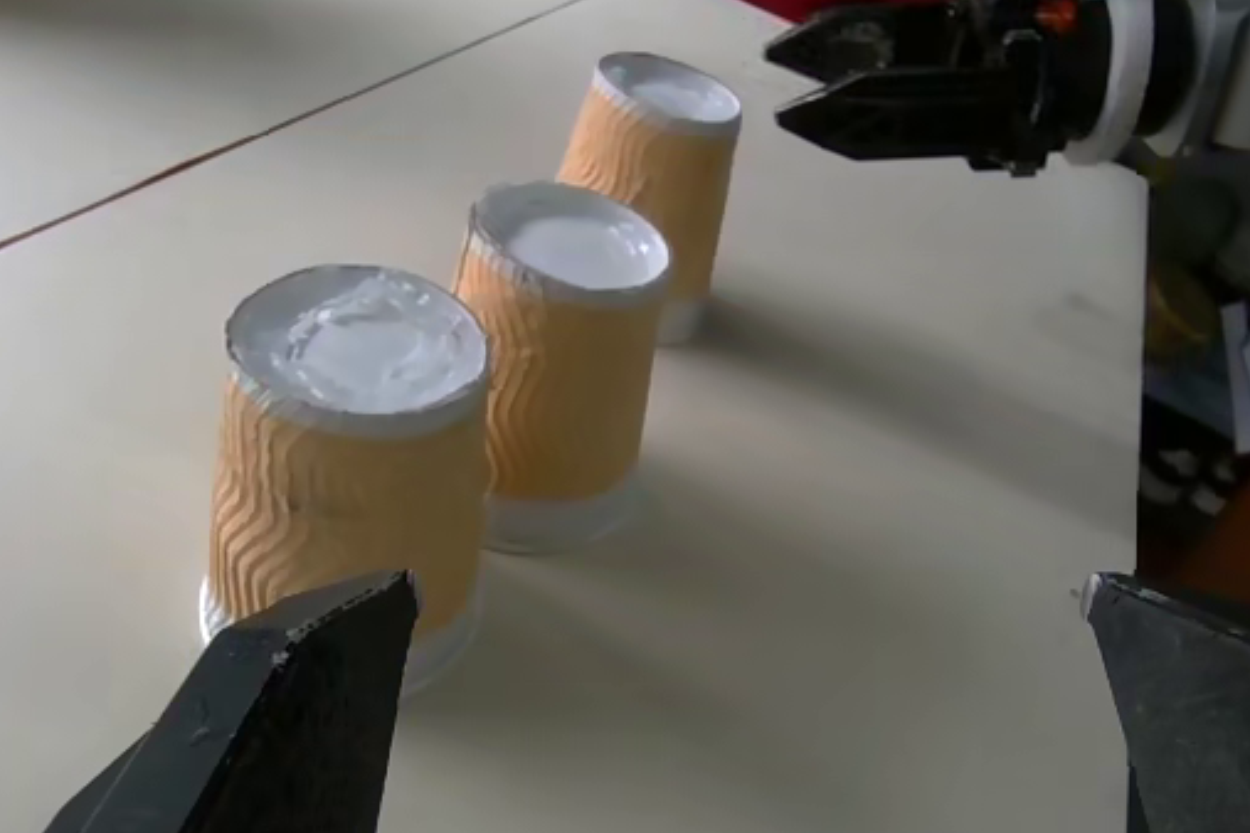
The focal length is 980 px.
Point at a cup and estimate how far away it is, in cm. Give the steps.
Position in the image: (353, 457)
Endpoints: (219, 461), (484, 488)
Apparent span = sqrt((484 - 219)^2 + (488 - 461)^2) = 266 px
Actual span ≈ 5.6 cm
Distance from the camera = focal length * actual span / apparent span = 980 * 5.6 / 266 = 20.6 cm
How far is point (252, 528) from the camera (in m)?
0.21
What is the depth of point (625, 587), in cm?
28.8
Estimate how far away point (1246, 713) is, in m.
0.07
